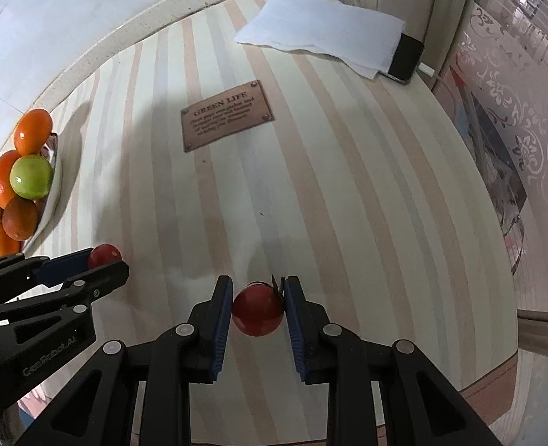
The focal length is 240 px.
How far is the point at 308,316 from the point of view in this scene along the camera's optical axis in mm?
88

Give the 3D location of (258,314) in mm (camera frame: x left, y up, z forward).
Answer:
(7, -44, 112)

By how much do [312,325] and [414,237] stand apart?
0.093 m

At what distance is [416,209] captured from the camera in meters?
0.137

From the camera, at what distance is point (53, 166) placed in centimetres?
21.3

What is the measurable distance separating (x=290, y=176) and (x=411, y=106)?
114 mm

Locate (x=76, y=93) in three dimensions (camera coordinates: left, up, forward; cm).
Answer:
(32.0, 21.5, 25.9)

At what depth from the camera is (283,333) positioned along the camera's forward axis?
136 mm

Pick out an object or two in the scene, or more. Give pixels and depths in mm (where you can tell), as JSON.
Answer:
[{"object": "black phone", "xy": [405, 58], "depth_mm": 151}, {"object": "green stem", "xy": [277, 287]}]

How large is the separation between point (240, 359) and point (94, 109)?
32.8 centimetres

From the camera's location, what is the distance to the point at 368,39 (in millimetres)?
156

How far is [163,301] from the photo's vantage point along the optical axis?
154 millimetres

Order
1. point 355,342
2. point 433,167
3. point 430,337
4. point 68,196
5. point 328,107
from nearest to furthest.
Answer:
point 355,342 < point 430,337 < point 433,167 < point 328,107 < point 68,196

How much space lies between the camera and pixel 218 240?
0.513ft

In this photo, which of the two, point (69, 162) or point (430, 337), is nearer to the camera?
point (430, 337)

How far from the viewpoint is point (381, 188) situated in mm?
144

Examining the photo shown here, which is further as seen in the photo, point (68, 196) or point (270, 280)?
point (68, 196)

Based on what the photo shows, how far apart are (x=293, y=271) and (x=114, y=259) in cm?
12.5
